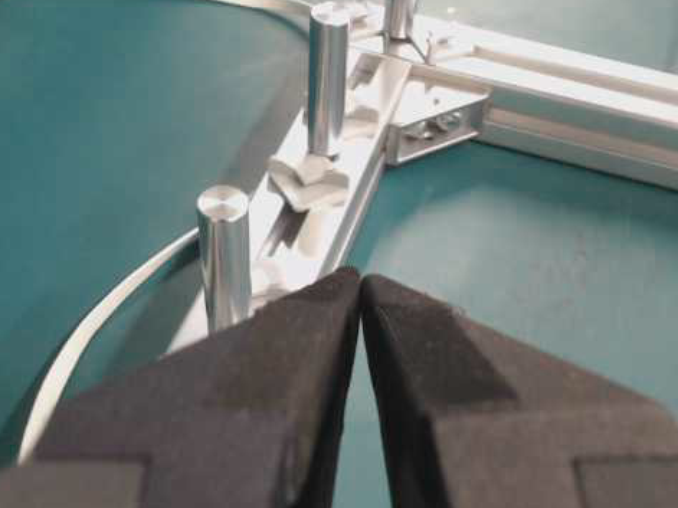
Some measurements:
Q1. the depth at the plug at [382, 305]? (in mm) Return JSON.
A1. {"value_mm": null}

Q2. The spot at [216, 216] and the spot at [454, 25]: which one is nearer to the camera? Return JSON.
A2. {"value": "spot at [216, 216]"}

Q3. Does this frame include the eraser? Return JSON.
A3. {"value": false}

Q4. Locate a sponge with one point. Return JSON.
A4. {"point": null}

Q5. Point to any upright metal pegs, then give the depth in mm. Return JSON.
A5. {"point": [223, 262], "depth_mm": 220}

